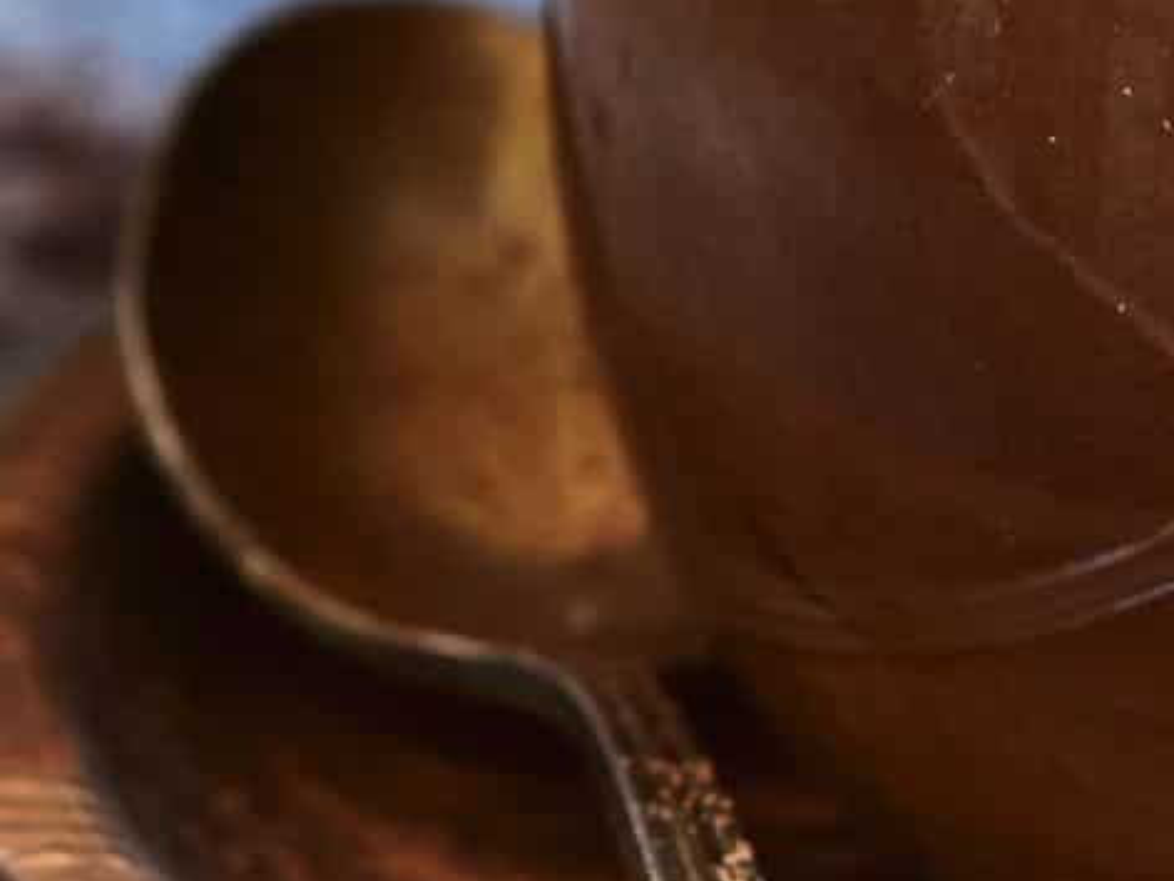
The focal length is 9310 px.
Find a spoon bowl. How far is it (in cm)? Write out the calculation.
Position in the image: (391, 349)
Edge pixels: (267, 28), (516, 690)
Span in the image = √((516 − 267)² + (690 − 28)²) = 707 px
Real span ≈ 2.9 cm
Distance from the camera = focal length × real span / span in the image = 9310 × 2.9 / 707 = 38.2 cm
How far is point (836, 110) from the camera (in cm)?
32.3
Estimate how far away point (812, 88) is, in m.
0.324
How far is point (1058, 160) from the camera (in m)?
0.318
